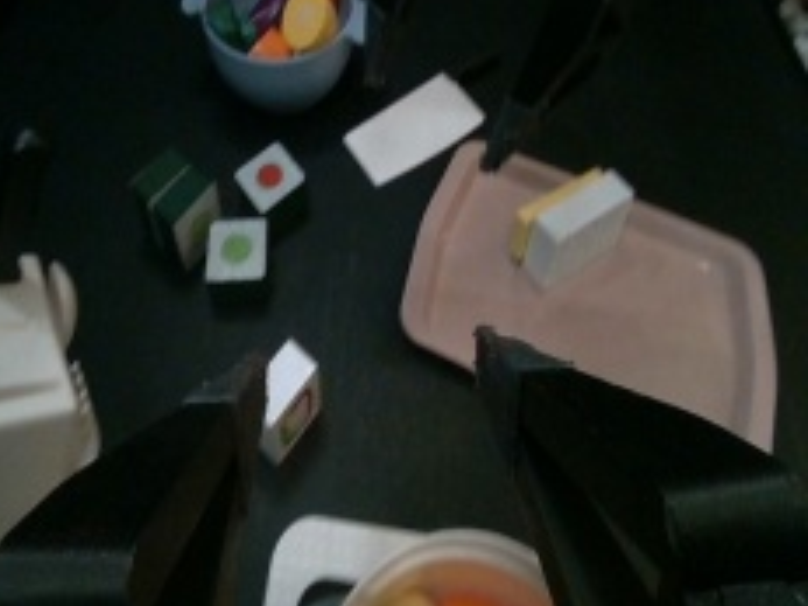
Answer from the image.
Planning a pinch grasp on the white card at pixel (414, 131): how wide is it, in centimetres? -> 4.7 cm
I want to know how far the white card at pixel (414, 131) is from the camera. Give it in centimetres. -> 42.0 cm
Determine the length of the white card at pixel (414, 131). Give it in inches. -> 4.0 in
